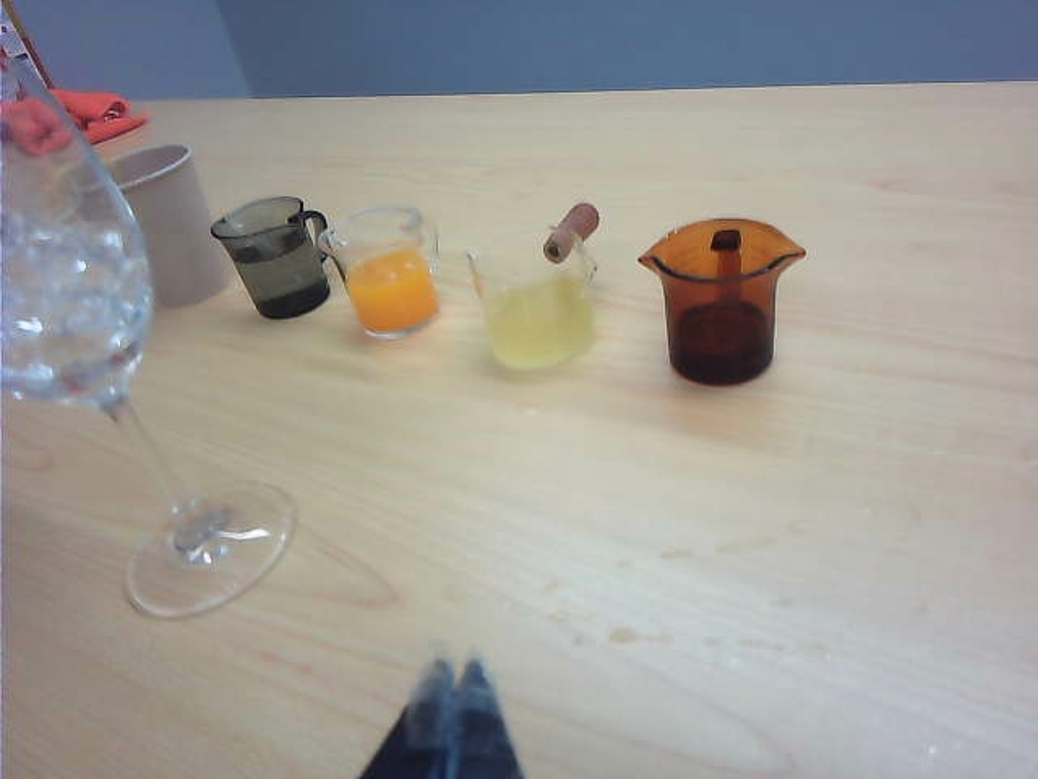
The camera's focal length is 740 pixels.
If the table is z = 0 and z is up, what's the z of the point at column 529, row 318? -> 26 millimeters
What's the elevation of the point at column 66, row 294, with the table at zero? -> 134 millimeters
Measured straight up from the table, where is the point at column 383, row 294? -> 30 millimeters
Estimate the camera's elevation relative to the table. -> 228 millimeters
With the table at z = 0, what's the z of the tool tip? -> 143 millimeters
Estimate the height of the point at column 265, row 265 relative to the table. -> 38 millimeters
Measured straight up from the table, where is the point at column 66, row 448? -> 0 millimeters
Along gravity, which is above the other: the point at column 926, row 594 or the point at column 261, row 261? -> the point at column 261, row 261
